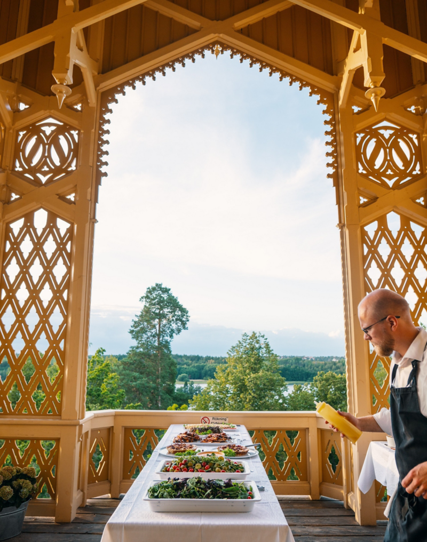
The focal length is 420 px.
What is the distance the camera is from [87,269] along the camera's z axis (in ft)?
13.5

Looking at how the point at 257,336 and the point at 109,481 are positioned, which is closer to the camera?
the point at 109,481

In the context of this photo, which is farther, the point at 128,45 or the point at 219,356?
the point at 219,356

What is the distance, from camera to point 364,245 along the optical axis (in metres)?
4.18

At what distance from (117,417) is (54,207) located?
91.4 inches

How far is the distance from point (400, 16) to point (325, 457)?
481 cm

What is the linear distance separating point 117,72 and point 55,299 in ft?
7.92

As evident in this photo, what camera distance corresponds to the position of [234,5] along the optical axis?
179 inches

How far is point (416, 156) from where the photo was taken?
4332mm

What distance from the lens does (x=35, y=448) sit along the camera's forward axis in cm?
380

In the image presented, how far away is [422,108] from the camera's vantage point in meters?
4.34

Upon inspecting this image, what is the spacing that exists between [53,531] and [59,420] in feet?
2.88

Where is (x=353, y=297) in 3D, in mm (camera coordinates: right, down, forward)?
(1348, 254, 4020)

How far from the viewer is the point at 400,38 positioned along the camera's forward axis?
3.58 meters

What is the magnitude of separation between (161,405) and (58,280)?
36.5ft

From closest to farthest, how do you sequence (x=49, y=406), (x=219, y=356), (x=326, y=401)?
(x=49, y=406)
(x=326, y=401)
(x=219, y=356)

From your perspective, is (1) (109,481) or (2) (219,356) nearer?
(1) (109,481)

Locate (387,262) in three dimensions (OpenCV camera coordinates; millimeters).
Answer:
(1718, -82, 4133)

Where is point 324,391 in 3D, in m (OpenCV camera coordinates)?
(3.51, 3.80, 13.18)

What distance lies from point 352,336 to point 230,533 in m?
2.70

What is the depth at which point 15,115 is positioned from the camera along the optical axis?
4.25 metres

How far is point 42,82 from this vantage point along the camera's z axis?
435 cm

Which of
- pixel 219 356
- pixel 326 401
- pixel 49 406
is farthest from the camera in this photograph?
pixel 219 356
